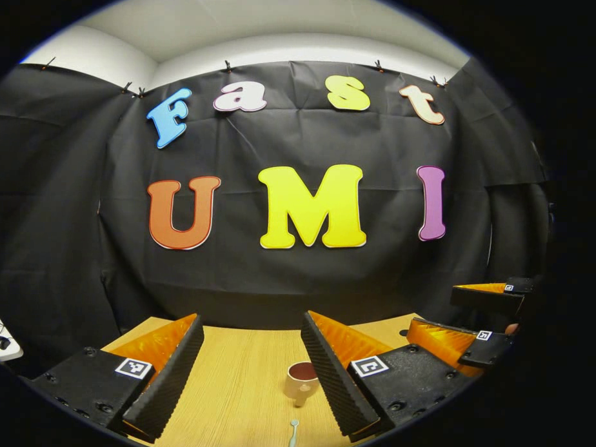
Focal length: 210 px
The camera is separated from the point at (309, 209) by 63.5 cm.
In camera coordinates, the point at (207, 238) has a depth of 61.6 cm.
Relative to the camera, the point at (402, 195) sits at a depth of 65.2 cm.
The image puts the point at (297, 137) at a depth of 65.0 cm.
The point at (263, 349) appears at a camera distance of 48.2 cm.
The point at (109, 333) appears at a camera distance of 44.3 cm.
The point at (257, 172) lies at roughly 63.6 cm from the camera.
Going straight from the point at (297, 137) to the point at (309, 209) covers 28.7 cm.
